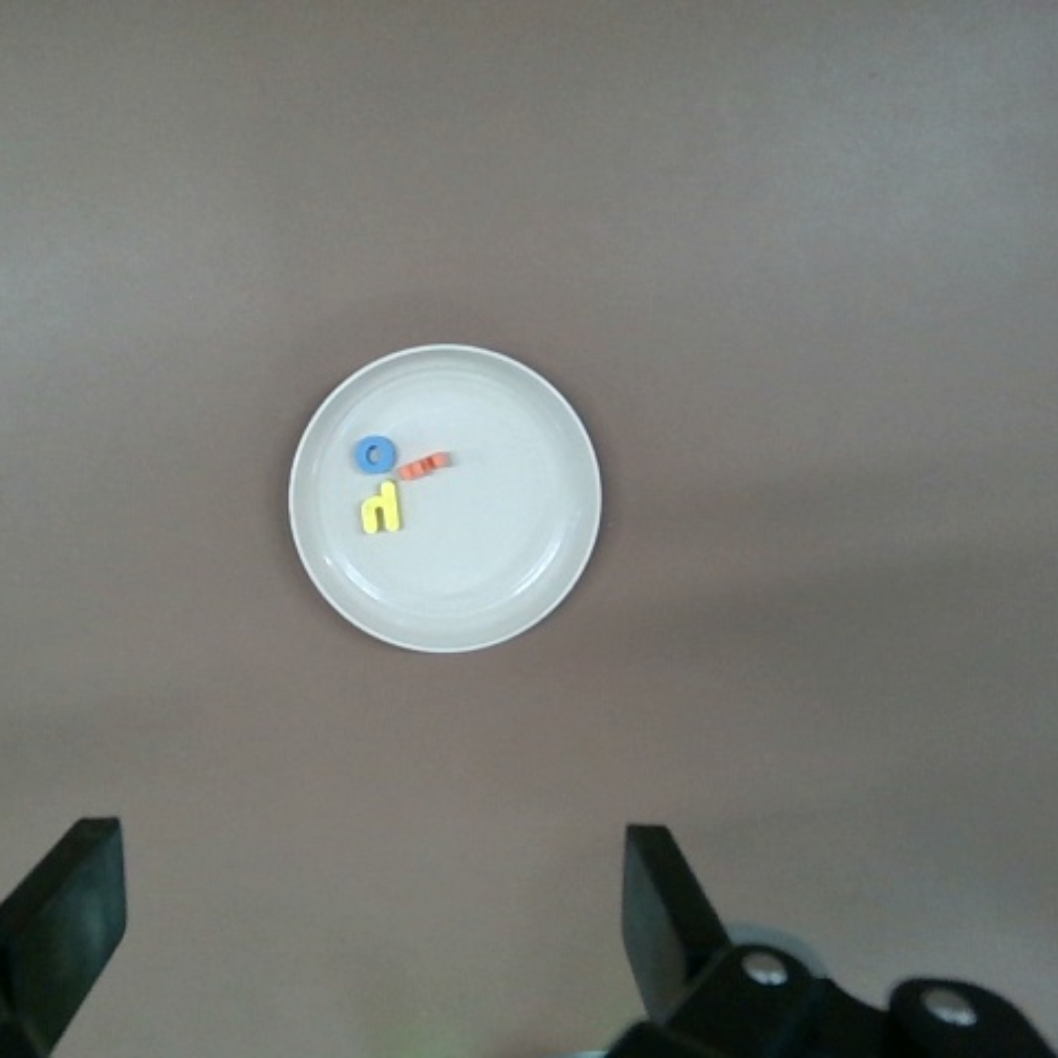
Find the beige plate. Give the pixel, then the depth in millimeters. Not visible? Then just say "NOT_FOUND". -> <499, 530>, 565 mm
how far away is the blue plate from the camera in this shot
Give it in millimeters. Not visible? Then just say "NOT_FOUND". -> NOT_FOUND
